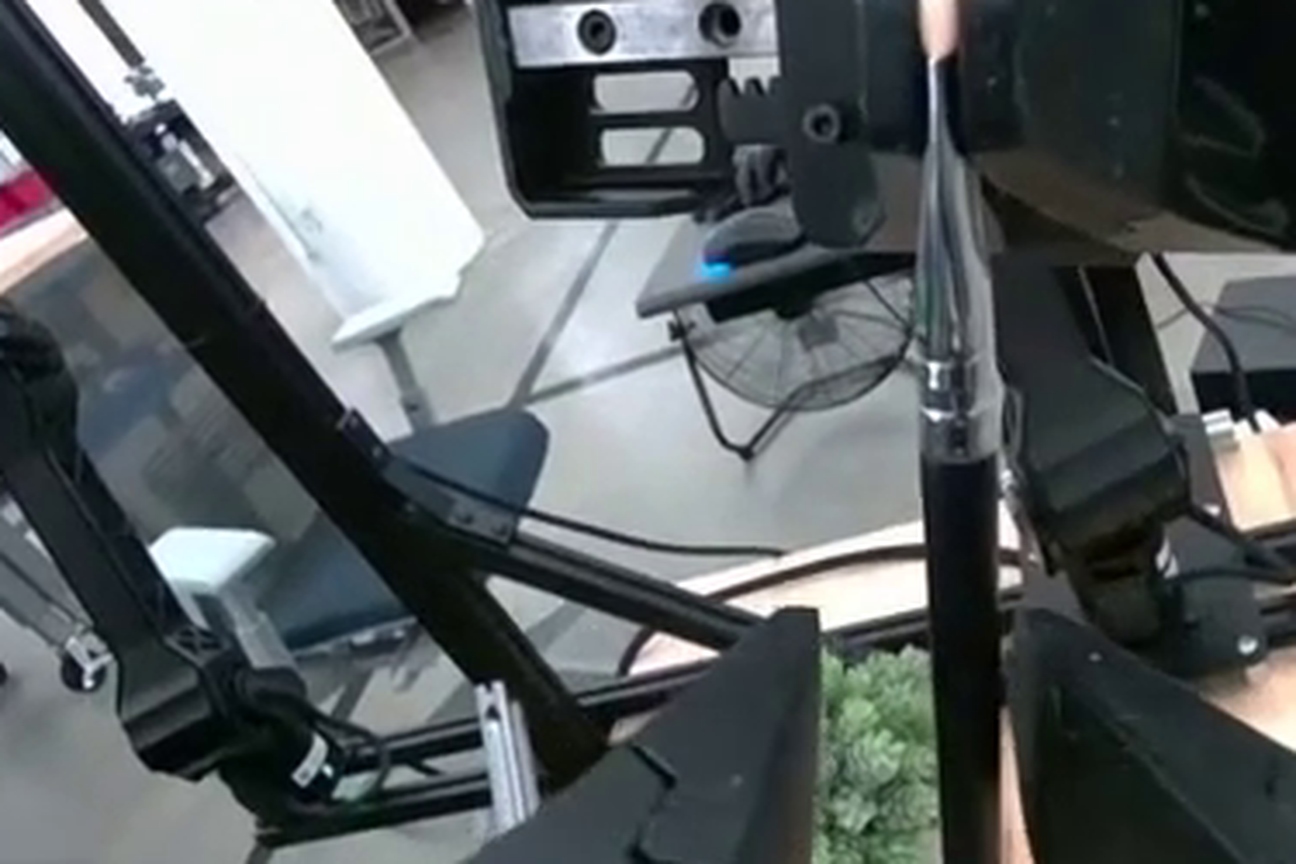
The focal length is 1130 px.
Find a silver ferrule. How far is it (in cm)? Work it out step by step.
Location: (962, 385)
Edge pixels: (952, 139), (962, 460)
Apparent size = sqrt((962 - 952)**2 + (460 - 139)**2) = 321 px
True size ~ 2.6 cm
Distance = focal length * true size / apparent size = 1130 * 2.6 / 321 = 9.2 cm
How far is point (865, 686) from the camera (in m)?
0.516
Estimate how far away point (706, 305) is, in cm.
114.6
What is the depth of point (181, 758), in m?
0.739
